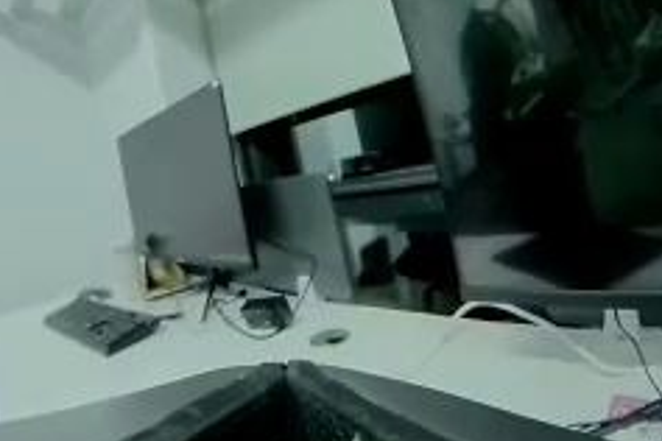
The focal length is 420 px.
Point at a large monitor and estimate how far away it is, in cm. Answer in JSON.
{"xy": [182, 182], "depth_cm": 91.4}
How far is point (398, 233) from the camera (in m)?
1.06
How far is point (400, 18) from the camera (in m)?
0.41
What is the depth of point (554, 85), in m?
0.31
